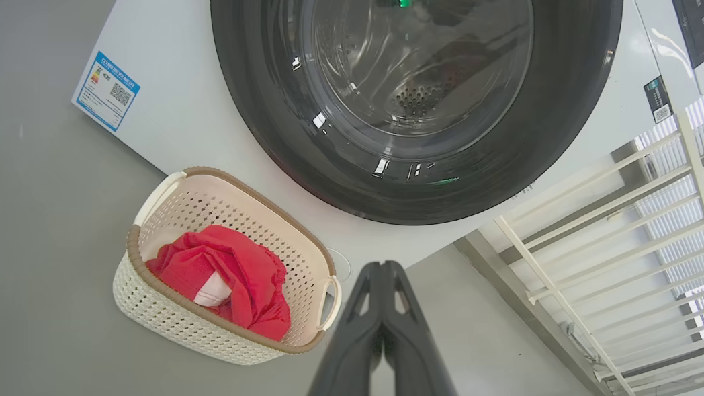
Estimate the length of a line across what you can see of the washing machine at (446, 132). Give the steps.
Actual span ≈ 84.4 cm
Edge pixels: (112, 132), (641, 132)
Apparent span = 641 − 112 = 529 px
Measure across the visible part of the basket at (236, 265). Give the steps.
Actual span ≈ 25.8 cm
Edge pixels: (188, 347), (273, 204)
Apparent span = √((273 − 188)² + (347 − 204)²) = 166 px
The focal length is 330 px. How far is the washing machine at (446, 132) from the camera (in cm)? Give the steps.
Depth = focal length × actual span ÷ apparent span = 330 × 84.4 ÷ 529 = 52.7 cm
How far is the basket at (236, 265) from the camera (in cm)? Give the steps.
Depth = focal length × actual span ÷ apparent span = 330 × 25.8 ÷ 166 = 51.3 cm
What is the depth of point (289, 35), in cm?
43.0
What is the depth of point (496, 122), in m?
0.47
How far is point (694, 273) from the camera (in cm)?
182.5
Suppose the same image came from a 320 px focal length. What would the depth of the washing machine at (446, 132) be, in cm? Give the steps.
Depth = focal length × actual span ÷ apparent span = 320 × 84.4 ÷ 529 = 51.1 cm
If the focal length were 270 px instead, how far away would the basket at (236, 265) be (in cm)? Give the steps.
Depth = focal length × actual span ÷ apparent span = 270 × 25.8 ÷ 166 = 42.0 cm
